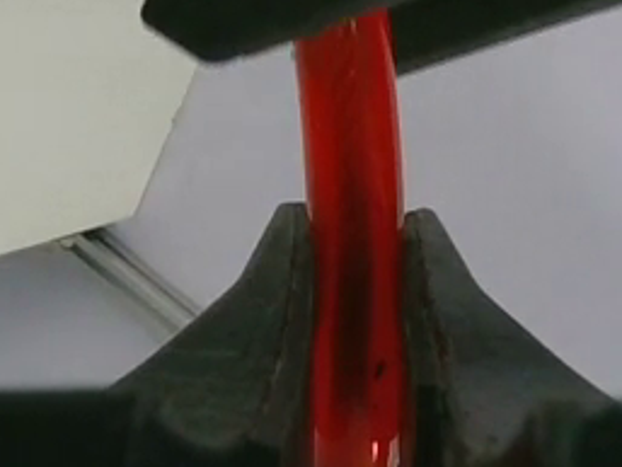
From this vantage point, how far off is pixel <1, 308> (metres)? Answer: Depth: 0.755 m.
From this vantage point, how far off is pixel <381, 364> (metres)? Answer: Depth: 0.127 m.
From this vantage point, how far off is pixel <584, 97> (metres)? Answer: Depth: 0.627 m.
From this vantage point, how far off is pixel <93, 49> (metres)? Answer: Depth: 0.657 m.
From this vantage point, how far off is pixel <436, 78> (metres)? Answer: Depth: 0.677 m.
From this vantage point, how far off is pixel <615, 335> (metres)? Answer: Depth: 0.651 m.
